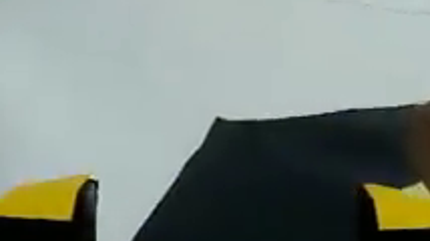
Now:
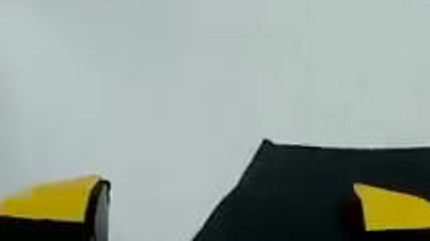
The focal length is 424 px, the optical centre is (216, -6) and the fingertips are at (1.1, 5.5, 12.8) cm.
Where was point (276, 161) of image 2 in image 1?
[226, 134]
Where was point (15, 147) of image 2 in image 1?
[9, 162]
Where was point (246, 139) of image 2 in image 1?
[203, 122]
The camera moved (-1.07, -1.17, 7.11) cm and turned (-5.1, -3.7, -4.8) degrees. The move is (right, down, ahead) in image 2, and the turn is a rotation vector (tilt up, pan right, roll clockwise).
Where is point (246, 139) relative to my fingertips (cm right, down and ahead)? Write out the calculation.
Same point in image 1: (203, 122)
Lens distortion: small
Corrected for the turn = (203, 122) rotated by (5.1, 3.7, 4.8) degrees = (221, 81)
Shift in y = 81 - 139 = -58 px
Pixels from centre = 81 - (-6) = 87 px
Depth = (focal length * move down - pixels from centre * move ahead) / shift = (424 * (-1.17) - 87 * 7.11) / (-58) = (-496.08 - 618.57) / (-58) = -1114.65 / (-58) = 19.2 cm
Right of the camera ~ 1.4 cm
Down from the camera ~ 6.9 cm
From the fingertips = (right, down, depth) - fingertips = (1.4, 6.9, 19.2) - (1.1, 5.5, 12.8) = (0.3, 1.4, 6.4) cm
Would the fingertips close on that exact spot? no
